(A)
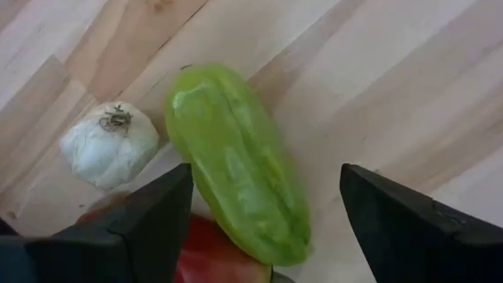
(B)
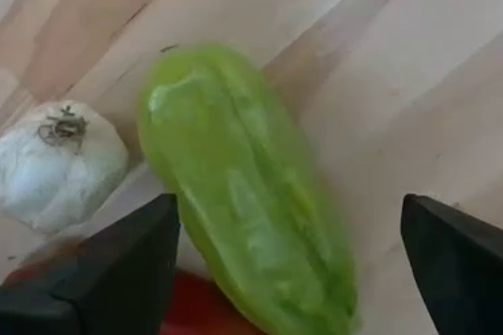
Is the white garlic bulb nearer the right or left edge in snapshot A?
Left.
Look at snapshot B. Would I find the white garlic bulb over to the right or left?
Left.
